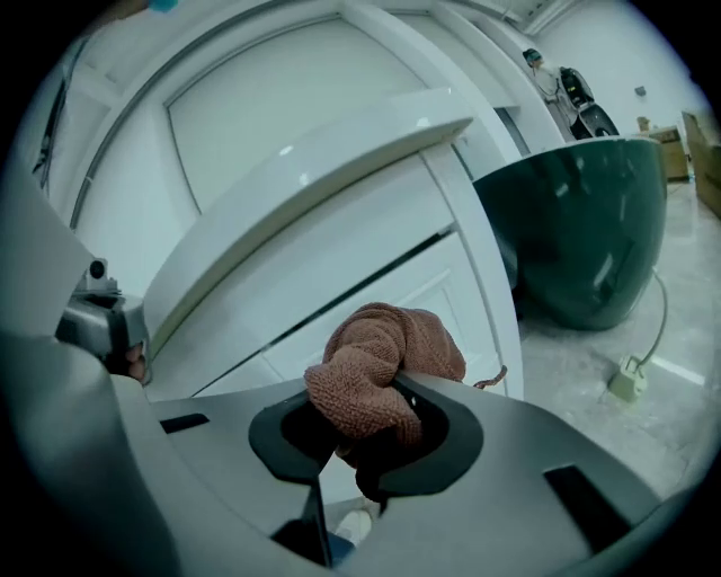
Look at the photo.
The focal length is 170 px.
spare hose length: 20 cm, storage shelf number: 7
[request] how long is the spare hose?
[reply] The spare hose is 20 cm long.
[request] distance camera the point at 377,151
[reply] 13.2 centimeters
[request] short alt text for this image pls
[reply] Gripper holding a brown cloth near white furniture
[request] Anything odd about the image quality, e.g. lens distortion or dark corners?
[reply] Yes, it has strong fisheye distortion and the corners are black.
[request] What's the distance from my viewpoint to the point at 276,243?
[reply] 16.9 centimeters
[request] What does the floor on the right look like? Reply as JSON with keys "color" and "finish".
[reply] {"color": "light grey", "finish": "shiny"}
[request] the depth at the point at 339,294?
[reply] 19.0 centimeters
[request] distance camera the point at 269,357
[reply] 19.1 centimeters
